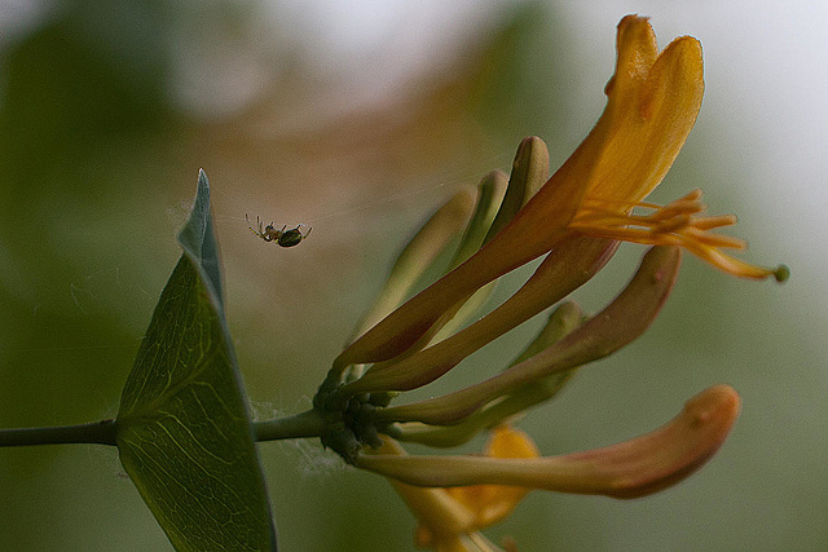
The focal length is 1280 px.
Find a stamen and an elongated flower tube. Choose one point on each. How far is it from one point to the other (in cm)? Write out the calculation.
Stamen: pixel (714, 239), depth ~ 9.8 cm
Elongated flower tube: pixel (594, 190), depth ~ 10.2 cm
Difference in the image plane ~ 1.0 cm
Depth difference = 10.2 - 9.8 = 0.4 cm
Total distance = sqrt(difference in the image plane**2 + depth difference**2) = sqrt(1.0**2 + 0.4**2) = 1.1 cm
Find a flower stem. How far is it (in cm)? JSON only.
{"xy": [291, 427], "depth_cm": 10.7}
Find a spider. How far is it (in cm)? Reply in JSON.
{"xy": [277, 234], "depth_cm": 12.7}
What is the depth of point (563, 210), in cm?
10.1
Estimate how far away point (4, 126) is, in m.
0.17
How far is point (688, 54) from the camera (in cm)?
10.2
